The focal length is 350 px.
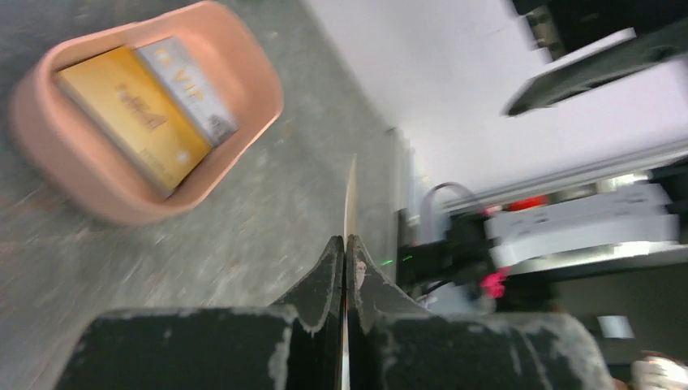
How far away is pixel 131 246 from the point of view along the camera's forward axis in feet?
0.683

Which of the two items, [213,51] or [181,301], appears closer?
[181,301]

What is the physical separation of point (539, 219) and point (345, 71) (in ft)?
1.225

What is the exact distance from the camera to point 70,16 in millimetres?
212

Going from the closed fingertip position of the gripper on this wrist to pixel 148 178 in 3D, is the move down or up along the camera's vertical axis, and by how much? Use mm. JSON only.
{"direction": "up", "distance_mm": 30}

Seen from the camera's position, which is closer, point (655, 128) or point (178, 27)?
point (178, 27)

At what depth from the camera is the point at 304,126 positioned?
0.423m

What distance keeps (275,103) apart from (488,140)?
58.3 cm

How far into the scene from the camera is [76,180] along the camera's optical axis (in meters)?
0.169

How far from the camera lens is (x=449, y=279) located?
51.7 centimetres

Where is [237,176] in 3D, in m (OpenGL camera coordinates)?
(-0.096, 0.017, -0.301)

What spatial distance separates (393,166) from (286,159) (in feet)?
1.092

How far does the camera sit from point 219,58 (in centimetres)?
30.4

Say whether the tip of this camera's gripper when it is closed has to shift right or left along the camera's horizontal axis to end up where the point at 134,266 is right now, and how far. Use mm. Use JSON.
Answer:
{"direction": "left", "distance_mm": 126}

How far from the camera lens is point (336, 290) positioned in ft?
0.284

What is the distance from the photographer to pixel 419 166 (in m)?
0.826

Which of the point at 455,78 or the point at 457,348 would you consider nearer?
the point at 457,348

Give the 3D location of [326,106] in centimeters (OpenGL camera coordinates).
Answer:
(-3.2, 12.5, -48.8)

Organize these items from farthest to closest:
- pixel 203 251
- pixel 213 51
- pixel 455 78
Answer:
pixel 455 78 → pixel 213 51 → pixel 203 251

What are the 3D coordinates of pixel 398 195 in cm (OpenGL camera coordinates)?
(9.2, 0.2, -65.5)

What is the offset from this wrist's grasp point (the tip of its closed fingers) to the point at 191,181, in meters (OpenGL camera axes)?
(-0.105, 0.028, -0.087)

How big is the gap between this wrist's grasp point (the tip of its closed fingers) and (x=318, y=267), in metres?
0.047

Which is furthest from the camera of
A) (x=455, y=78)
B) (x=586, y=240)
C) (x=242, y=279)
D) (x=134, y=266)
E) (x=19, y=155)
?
(x=455, y=78)

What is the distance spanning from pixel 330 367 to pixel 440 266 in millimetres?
498

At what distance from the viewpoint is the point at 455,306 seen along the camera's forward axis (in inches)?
29.77

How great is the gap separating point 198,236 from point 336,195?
0.711 feet

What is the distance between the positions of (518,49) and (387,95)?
240 millimetres
